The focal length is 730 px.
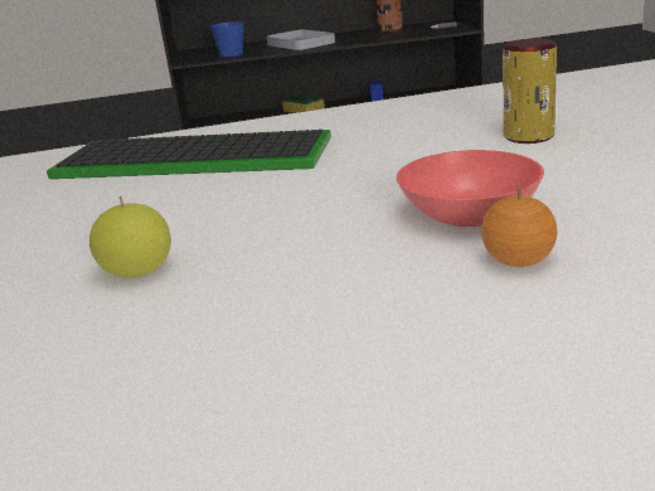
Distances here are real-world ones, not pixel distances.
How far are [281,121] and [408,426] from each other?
0.767 metres

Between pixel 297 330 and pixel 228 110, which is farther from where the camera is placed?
pixel 228 110

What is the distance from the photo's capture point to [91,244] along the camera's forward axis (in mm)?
655

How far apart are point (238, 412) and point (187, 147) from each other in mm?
584

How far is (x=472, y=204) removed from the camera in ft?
2.140

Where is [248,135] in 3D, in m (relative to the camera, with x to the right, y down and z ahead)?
(-0.109, -0.154, 1.020)

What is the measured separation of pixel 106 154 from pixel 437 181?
481 mm

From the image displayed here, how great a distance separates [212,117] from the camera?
2.236m

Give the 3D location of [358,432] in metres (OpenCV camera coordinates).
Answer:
(0.019, 0.114, 0.444)

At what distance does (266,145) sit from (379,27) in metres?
1.302

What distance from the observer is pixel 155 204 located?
852 mm

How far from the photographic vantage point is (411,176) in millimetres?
751

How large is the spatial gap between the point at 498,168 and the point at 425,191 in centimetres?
8.3

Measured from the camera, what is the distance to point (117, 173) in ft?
3.144

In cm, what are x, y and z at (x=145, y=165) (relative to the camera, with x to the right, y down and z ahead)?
(-23.3, -10.3, 94.9)

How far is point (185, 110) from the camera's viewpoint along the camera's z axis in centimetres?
218.2

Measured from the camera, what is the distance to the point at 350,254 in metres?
0.673

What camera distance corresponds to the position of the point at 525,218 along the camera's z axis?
58.2cm

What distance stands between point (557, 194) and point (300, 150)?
33.6cm
